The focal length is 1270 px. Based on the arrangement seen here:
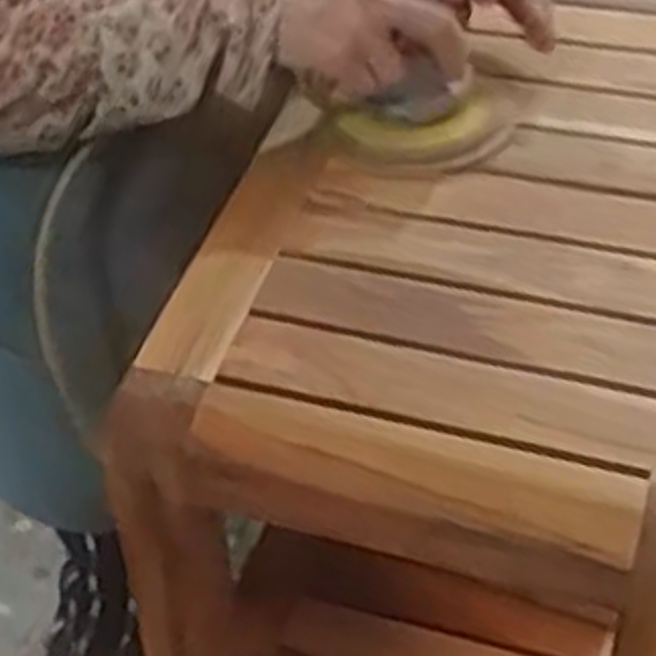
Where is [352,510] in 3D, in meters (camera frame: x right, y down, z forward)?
(0.011, 0.087, 0.611)

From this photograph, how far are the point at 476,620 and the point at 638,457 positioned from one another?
1.188 ft

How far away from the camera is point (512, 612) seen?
36.39 inches

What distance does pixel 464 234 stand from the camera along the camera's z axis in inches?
28.49

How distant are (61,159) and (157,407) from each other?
21.3 cm

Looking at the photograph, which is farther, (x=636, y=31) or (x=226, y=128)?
(x=636, y=31)

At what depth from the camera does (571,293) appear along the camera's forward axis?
690mm

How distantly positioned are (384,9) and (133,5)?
14.0 cm

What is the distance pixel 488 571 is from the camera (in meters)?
0.605

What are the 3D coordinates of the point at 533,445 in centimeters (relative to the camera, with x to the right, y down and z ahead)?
(9.6, 5.5, 61.0)

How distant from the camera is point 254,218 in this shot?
73.3 centimetres

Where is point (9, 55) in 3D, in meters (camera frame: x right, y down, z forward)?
(-0.173, -0.148, 0.675)

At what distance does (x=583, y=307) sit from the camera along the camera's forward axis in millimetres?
685

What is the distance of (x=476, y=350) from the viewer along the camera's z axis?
0.659 metres

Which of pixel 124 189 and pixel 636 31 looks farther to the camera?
pixel 636 31

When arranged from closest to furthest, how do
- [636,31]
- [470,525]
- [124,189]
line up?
[470,525]
[124,189]
[636,31]

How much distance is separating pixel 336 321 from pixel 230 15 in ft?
0.615

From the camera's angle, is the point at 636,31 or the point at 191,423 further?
the point at 636,31

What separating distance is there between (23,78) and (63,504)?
0.346 meters

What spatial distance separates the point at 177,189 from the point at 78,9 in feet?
0.433

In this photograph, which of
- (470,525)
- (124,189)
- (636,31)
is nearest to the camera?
(470,525)

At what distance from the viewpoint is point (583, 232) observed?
728 millimetres

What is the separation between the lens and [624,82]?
843mm
